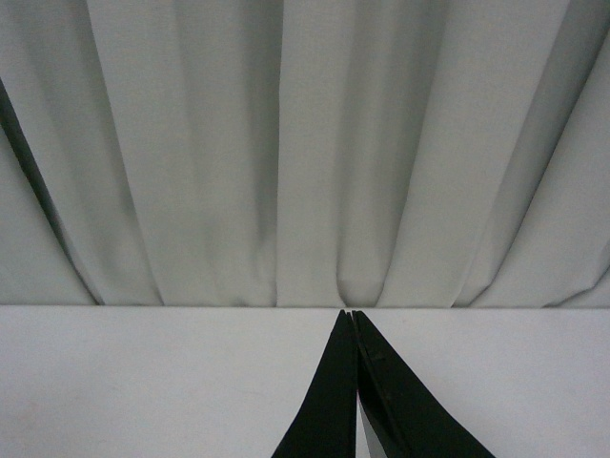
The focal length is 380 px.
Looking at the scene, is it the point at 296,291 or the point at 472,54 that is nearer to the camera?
the point at 472,54

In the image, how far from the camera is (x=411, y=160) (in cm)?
35.1

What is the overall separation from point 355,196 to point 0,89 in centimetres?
32.2

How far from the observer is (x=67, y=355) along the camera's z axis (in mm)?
419

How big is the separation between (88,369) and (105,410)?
0.198 ft

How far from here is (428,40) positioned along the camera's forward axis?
0.289m

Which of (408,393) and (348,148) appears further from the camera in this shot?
(348,148)

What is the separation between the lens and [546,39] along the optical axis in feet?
0.843

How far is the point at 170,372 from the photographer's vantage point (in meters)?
0.406

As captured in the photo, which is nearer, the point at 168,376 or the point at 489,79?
the point at 489,79

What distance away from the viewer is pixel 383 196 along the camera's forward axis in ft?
1.224

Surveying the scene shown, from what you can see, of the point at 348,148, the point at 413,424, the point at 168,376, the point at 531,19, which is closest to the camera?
the point at 413,424

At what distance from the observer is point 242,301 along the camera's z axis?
47.7 centimetres

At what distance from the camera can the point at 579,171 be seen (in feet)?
1.086

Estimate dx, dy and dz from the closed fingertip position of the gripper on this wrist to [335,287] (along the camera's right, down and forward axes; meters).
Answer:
(0.027, 0.041, 0.347)

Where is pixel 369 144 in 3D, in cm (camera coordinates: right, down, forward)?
(5.7, -8.0, 33.9)

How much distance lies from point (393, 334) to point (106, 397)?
31.9 cm

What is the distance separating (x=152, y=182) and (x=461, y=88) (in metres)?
0.272

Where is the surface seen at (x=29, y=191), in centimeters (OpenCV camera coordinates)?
(-27.3, -4.2, 37.1)

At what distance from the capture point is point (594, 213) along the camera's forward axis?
0.359 meters

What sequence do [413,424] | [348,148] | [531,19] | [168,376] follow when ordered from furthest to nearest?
[168,376] > [348,148] > [531,19] > [413,424]

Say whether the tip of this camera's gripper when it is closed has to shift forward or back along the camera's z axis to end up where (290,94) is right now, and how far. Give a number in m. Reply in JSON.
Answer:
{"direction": "forward", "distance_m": 0.191}

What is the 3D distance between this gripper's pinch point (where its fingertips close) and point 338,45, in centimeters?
23.2

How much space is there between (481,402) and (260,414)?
8.92 inches

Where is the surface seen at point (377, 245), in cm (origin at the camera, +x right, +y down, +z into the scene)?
(7.8, 1.3, 41.1)

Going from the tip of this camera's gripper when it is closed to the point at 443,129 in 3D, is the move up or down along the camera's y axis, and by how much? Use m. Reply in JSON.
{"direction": "up", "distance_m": 0.107}

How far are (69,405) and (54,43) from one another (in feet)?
1.074
